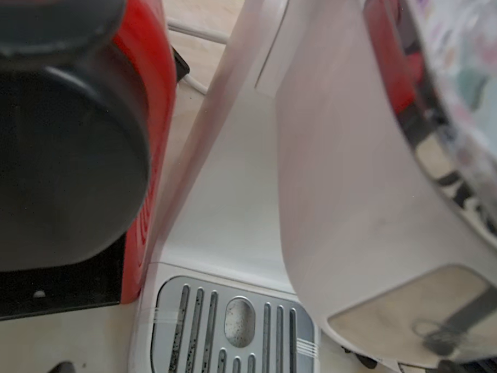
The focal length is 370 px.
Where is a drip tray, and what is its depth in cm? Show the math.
Location: (235, 350)
Endpoints: (152, 344), (313, 366)
Size in the image = sqrt((313 - 152)**2 + (366 - 344)**2) = 162 px
Physical size ~ 9.8 cm
Distance from the camera = focal length * physical size / size in the image = 370 * 9.8 / 162 = 22.4 cm
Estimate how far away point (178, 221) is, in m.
0.210
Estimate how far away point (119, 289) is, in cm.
21.7
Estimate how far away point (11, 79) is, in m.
0.065
